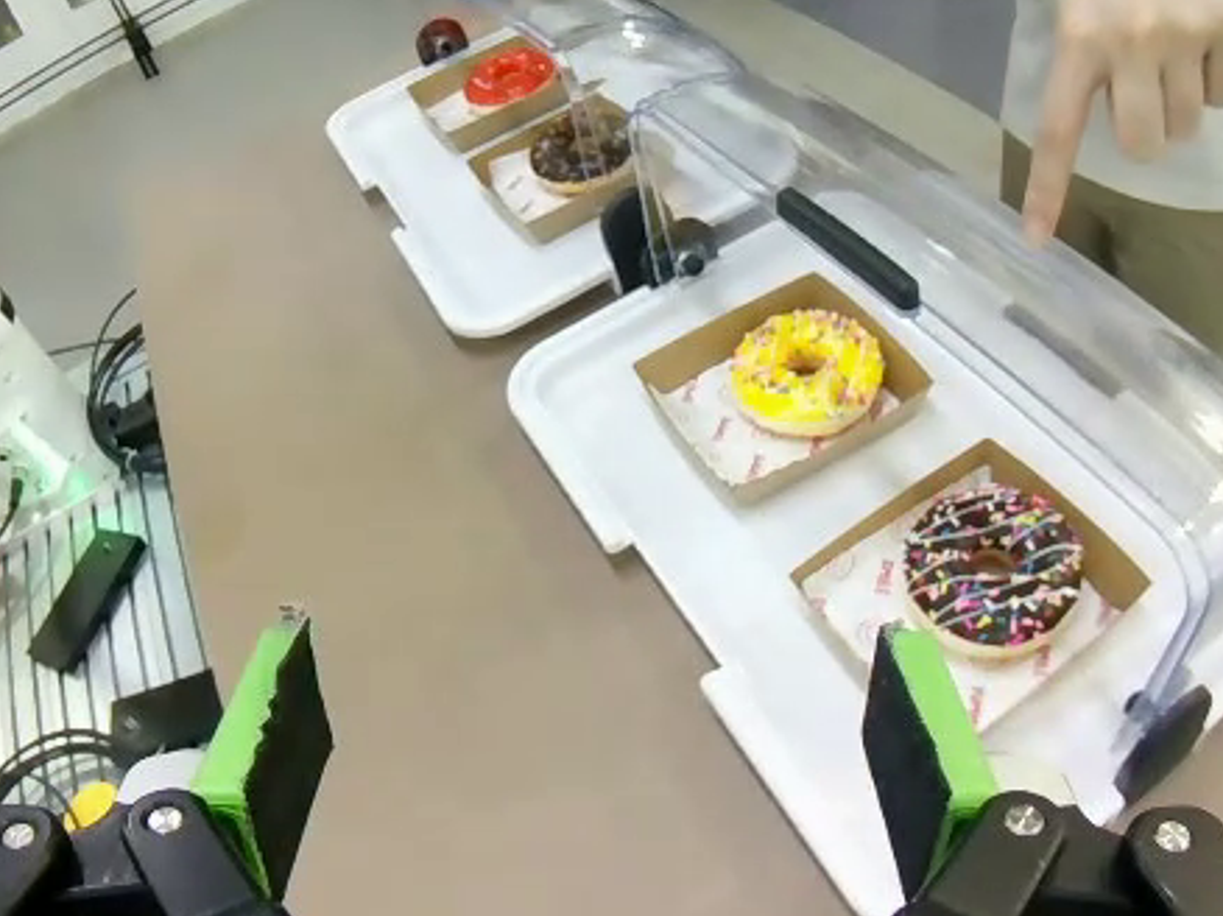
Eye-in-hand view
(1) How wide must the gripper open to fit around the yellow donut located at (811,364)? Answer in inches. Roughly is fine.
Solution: Roughly 4 in.
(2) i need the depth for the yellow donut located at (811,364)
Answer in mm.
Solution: Roughly 618 mm.
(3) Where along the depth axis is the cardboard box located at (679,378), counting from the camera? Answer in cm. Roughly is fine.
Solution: Roughly 66 cm.
